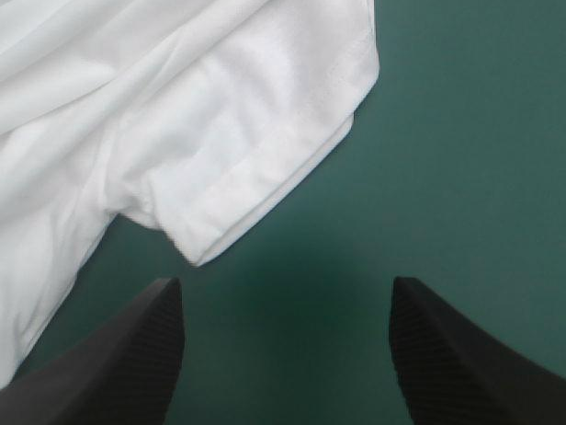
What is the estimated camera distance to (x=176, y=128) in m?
0.220

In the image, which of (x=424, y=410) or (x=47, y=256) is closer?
(x=424, y=410)

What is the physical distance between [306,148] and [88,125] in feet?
0.347

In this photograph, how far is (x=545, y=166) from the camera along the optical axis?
224 millimetres

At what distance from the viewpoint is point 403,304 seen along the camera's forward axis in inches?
4.36

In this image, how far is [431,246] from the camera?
0.222m

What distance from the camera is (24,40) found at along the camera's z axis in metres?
0.212

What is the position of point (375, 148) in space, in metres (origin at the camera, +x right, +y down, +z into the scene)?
(0.046, -0.032, 0.227)

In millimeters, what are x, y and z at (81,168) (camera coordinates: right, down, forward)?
(-97, -21, 219)

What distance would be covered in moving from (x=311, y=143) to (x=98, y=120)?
0.339ft

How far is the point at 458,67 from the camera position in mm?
230

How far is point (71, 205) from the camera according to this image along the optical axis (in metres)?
0.215

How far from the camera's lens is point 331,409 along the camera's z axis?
21.7cm

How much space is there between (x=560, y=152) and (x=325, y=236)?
0.123 m

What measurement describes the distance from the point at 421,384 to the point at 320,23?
0.181 metres

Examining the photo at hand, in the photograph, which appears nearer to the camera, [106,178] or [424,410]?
[424,410]

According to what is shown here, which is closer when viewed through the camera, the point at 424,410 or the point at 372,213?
the point at 424,410

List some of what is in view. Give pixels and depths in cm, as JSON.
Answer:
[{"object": "sleeve", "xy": [262, 167], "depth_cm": 22.4}]
